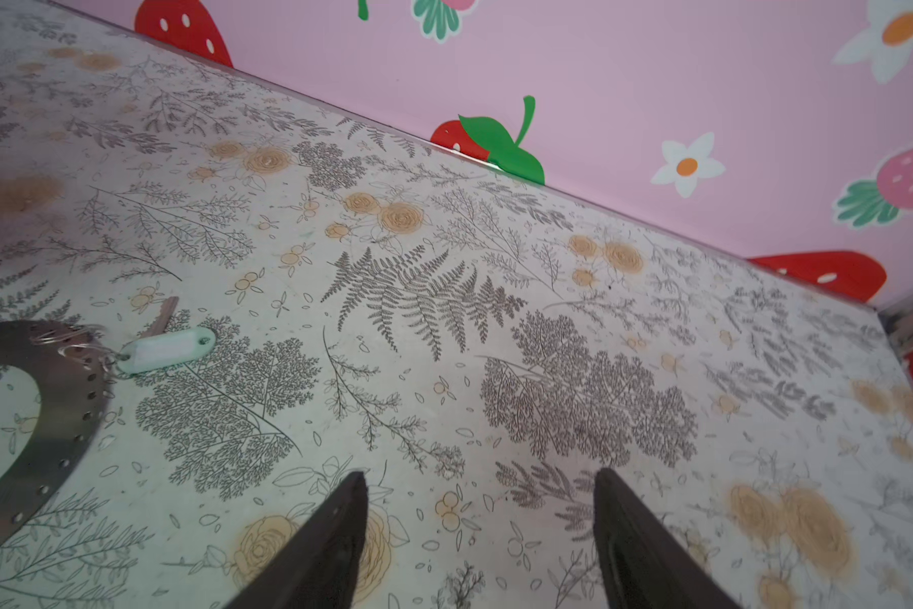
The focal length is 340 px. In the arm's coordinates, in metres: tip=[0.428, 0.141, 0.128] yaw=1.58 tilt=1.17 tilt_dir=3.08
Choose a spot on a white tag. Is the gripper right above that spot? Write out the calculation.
White tag: pixel (164, 348)
Going straight down, the gripper lands at: (444, 544)
Gap right in the picture ≈ -0.180 m
Gap up in the picture ≈ 0.093 m
Picture right, in the arm's axes = (cos(yaw), sin(yaw)) = (cos(1.58), sin(1.58)) = (-0.009, 1.000)
Picture up, in the arm's axes = (-sin(yaw), cos(yaw)) = (-1.000, -0.009)
Move = gap right · picture right + gap up · picture up = -0.180 · (-0.009, 1.000) + 0.093 · (-1.000, -0.009) = (-0.091, -0.181) m
Target = tip + move = (0.428, 0.141) + (-0.091, -0.181) = (0.337, -0.040) m
Length of the move = √((-0.091)² + (-0.181)²) = 0.203 m
Lined up (within 0.02 m)? 0.203 ≥ 0.02, so no
